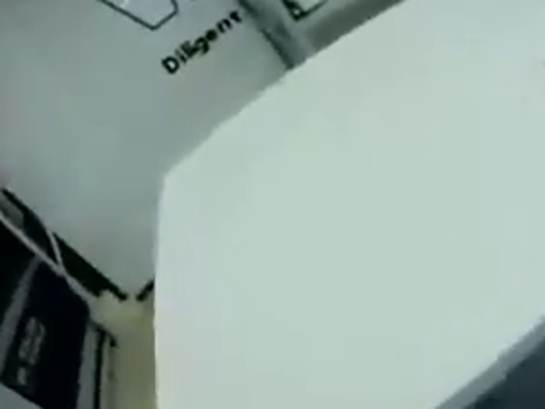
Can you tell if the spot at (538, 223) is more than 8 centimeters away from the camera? Yes
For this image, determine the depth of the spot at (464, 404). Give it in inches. 5.8 inches
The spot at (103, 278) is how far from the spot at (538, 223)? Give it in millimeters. 2932 millimeters
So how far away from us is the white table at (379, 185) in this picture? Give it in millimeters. 318 millimeters
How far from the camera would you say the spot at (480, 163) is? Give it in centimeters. 26.1 centimeters
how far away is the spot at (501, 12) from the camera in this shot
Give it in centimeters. 46.8 centimeters
